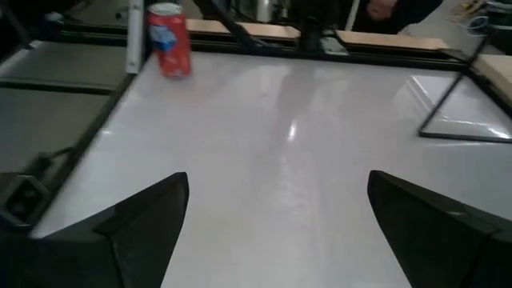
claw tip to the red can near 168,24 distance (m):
0.419
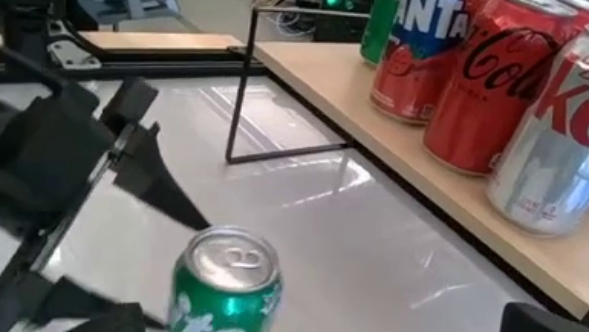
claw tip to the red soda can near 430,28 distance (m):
0.342
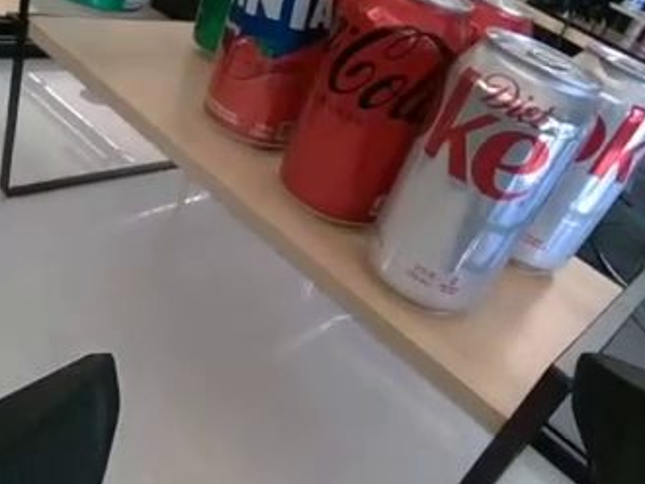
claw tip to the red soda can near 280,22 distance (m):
0.275
